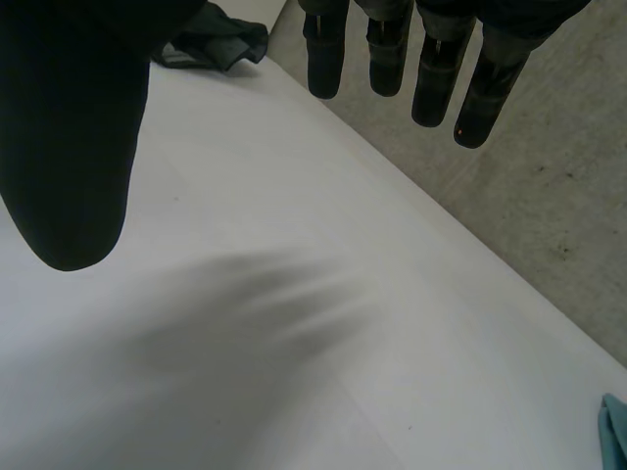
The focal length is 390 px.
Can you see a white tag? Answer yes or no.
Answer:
no
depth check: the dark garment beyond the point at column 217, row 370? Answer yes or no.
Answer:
yes
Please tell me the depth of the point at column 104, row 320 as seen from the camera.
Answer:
7 inches
